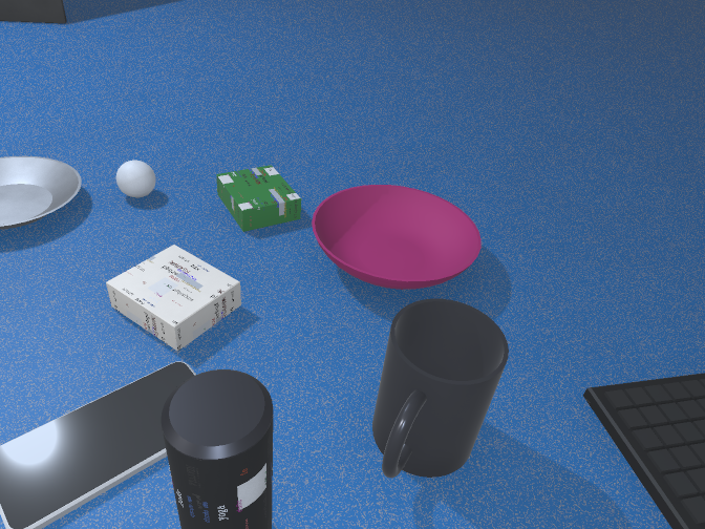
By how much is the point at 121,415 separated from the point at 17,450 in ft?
0.219

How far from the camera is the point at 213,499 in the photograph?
268 mm

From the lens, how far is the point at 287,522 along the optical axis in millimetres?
359

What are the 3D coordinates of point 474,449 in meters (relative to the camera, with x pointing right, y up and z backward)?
(0.093, -0.141, -0.416)

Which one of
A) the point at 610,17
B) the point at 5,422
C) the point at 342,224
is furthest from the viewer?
the point at 610,17

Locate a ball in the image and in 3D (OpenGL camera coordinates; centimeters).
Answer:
(135, 178), at (-24.3, 9.6, -61.7)

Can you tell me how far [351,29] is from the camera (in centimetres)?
130.1

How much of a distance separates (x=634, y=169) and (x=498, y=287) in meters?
0.419

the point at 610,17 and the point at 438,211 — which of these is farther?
the point at 610,17

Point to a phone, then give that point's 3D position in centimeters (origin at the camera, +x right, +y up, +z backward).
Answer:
[82,451], at (-18.5, -12.8, -37.6)

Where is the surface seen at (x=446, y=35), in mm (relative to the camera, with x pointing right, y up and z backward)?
(232, 565, -1348)

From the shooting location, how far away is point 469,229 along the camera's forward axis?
59.5cm

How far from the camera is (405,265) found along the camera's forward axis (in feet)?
1.920

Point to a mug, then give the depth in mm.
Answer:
(443, 403), 344 mm

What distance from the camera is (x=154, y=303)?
465 mm

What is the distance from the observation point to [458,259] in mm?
576

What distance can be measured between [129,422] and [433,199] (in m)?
0.395

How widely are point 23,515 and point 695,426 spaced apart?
1.596 ft

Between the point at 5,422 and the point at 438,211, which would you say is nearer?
the point at 5,422

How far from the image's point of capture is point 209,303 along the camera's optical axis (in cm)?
47.3

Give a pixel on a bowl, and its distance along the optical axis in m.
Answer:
[396,236], 0.626 m
